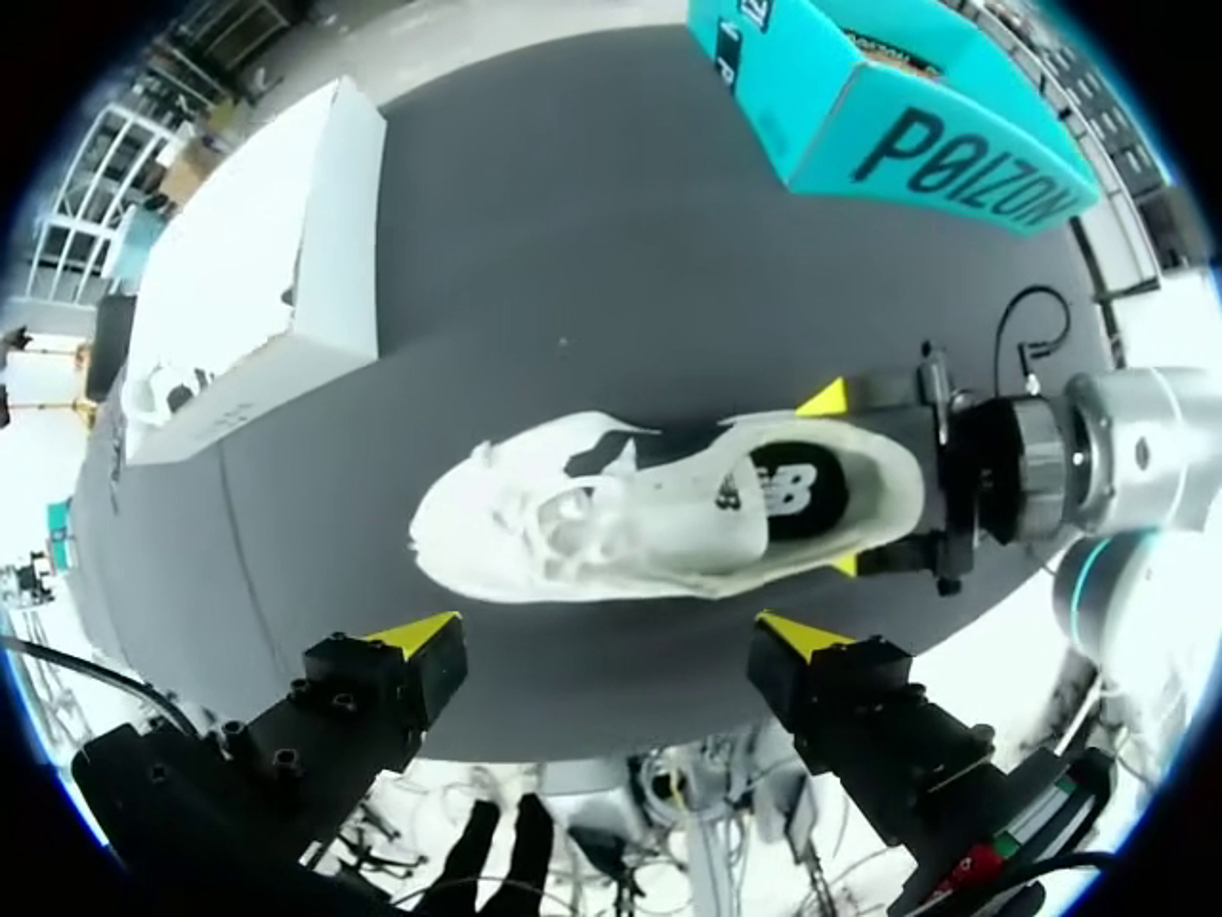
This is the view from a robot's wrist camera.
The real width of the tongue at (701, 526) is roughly 59 millimeters.
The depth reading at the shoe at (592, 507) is 189 millimeters.
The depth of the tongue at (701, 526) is 178 millimeters.
